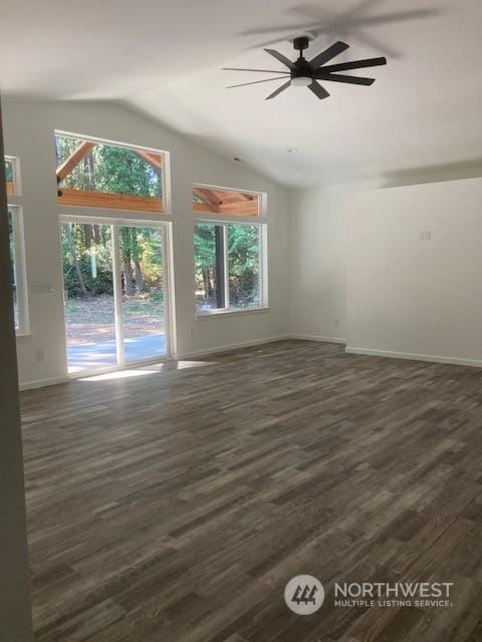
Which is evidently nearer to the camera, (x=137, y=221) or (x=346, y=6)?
(x=346, y=6)

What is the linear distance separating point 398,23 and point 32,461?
181 inches

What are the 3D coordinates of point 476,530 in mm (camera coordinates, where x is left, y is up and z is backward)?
(-1206, -1072, -2539)

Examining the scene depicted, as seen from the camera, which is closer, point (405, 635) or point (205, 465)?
point (405, 635)

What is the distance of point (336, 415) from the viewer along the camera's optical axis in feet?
14.8

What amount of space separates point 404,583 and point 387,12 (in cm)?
419

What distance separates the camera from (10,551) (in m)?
1.24

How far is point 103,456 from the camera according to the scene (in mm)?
3656

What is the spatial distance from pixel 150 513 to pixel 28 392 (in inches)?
134

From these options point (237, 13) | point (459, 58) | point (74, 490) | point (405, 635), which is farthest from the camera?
point (459, 58)

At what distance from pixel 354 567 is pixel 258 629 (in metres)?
0.59

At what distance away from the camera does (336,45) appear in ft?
12.8

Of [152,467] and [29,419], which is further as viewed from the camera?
[29,419]

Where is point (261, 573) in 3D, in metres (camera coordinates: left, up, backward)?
(-0.09, -1.13, -2.21)

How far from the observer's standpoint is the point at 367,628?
1869 mm

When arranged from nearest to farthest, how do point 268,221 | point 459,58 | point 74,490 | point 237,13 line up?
1. point 74,490
2. point 237,13
3. point 459,58
4. point 268,221

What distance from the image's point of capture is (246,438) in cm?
395

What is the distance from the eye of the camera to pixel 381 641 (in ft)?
5.89

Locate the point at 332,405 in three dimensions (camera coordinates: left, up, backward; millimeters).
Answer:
(-893, -825, -4820)

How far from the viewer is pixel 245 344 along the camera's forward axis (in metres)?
8.53

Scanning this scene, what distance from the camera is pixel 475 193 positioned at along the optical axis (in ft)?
20.9

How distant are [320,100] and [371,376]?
3325 mm

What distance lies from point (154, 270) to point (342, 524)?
5.26 metres
